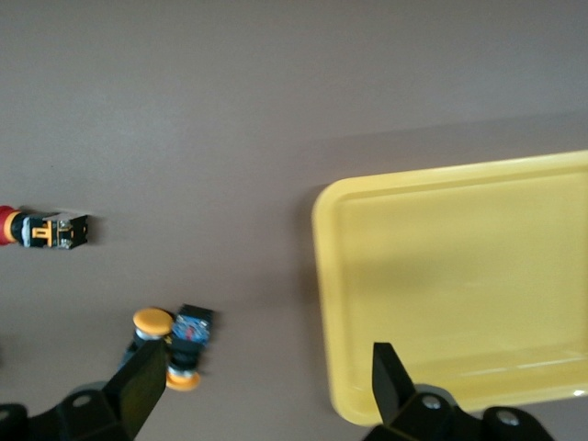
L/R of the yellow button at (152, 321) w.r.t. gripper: Left.
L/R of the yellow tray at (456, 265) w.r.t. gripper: Right.
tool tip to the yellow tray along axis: 8.6 inches.
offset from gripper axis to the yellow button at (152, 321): Left 5.2 inches; down 2.4 inches.
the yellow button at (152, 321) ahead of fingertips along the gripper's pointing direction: 7.3 inches.
